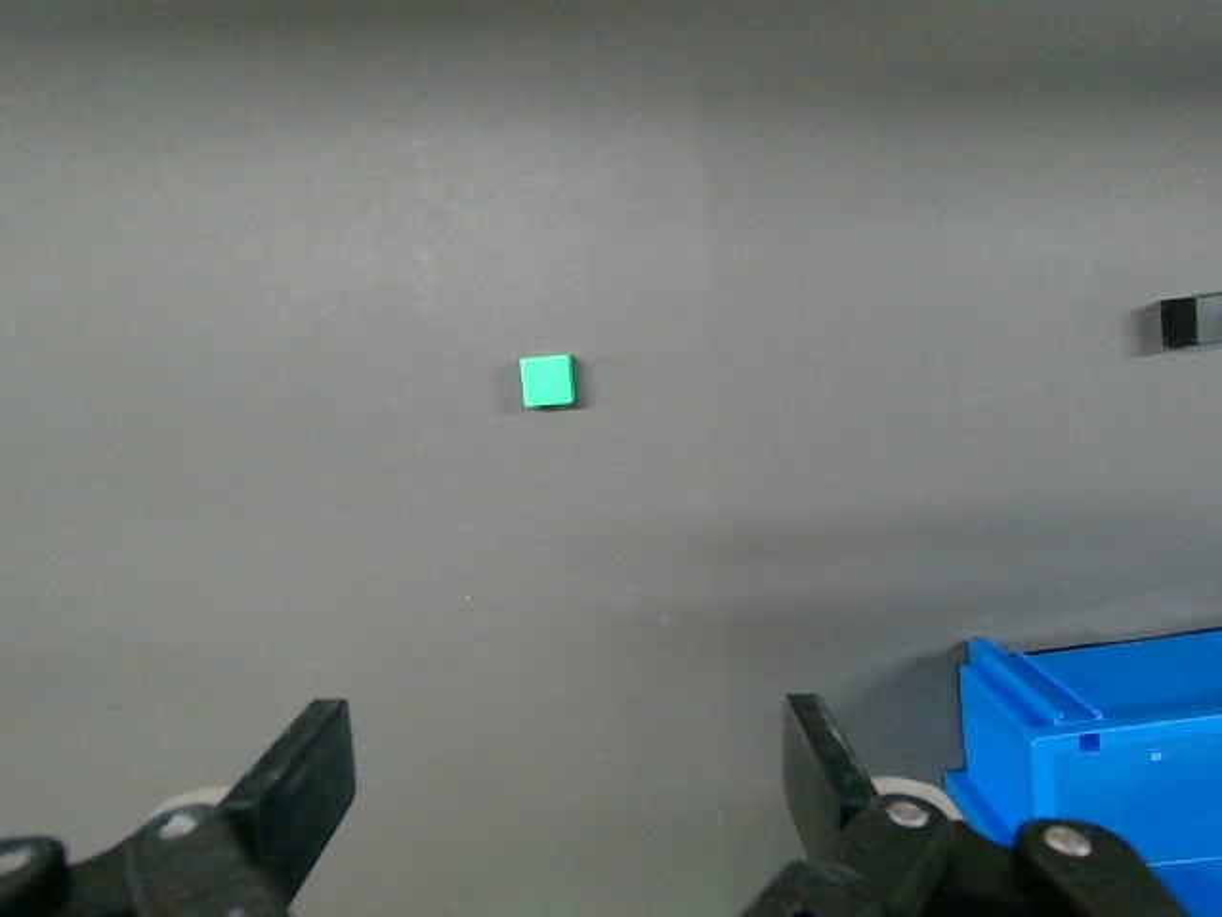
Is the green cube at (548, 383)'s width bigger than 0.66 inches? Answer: yep
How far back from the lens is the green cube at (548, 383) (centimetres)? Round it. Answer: 54
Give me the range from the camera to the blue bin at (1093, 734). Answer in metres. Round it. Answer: 0.44
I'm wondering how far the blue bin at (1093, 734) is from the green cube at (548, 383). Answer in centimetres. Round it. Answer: 42
